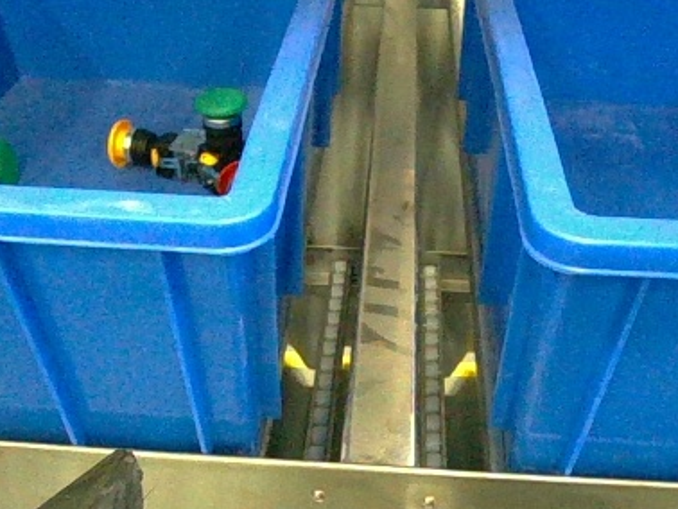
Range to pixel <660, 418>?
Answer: Somewhere near 31.9 cm.
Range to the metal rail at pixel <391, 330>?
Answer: Somewhere near 41.9 cm.
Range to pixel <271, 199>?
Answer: Somewhere near 27.3 cm.
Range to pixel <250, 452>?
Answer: Somewhere near 35.9 cm.
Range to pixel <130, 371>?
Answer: Somewhere near 32.7 cm.
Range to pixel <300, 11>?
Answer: Somewhere near 43.3 cm.
